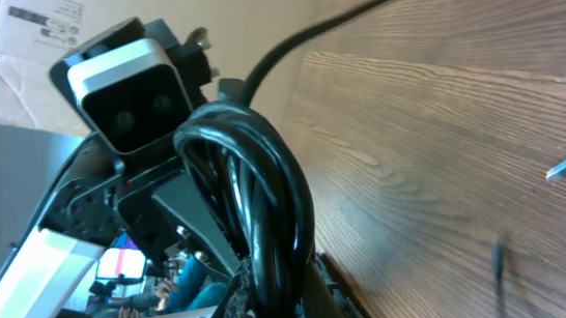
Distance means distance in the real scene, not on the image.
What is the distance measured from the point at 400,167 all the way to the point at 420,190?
52mm

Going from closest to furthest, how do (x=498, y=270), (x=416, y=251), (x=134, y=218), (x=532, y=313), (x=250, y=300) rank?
(x=250, y=300), (x=134, y=218), (x=532, y=313), (x=498, y=270), (x=416, y=251)

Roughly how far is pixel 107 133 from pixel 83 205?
12.4cm

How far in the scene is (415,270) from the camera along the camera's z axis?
0.430 meters

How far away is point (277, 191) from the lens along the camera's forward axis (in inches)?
3.32

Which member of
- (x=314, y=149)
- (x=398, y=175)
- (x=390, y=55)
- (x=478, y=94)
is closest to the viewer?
(x=478, y=94)

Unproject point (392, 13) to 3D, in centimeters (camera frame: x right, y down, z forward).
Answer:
(19.0, -25.2, 57.3)

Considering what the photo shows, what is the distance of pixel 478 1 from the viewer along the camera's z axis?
41.0 cm

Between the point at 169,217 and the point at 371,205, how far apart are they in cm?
41.8

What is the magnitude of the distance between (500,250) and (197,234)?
0.320 meters

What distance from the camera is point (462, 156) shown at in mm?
393

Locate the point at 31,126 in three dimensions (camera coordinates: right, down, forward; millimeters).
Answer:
(-550, -70, 740)

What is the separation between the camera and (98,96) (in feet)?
0.464

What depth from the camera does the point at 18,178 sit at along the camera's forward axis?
2380 millimetres

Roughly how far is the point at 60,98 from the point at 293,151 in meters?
0.539

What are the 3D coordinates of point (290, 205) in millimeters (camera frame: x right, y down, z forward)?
(2, 12, 86)

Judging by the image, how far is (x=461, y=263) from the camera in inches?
14.63

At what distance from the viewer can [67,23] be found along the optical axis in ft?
2.325

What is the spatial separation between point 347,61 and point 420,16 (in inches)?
7.70

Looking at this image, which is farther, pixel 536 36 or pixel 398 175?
pixel 398 175

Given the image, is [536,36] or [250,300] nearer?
[250,300]

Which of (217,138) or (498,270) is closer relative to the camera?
(217,138)

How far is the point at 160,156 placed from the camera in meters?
0.187
